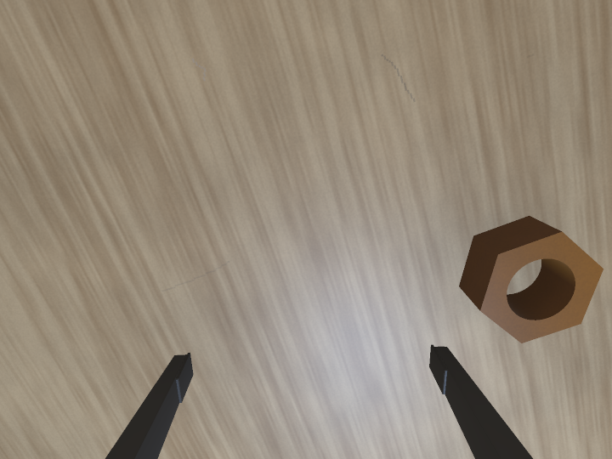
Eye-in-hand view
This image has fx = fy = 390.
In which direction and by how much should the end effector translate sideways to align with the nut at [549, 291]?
Right: 9.2 cm.

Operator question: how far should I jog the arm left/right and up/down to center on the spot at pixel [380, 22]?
Right: 2.3 cm, up: 12.5 cm.

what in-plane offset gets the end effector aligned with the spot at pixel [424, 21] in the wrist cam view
Right: 3.8 cm, up: 12.5 cm.

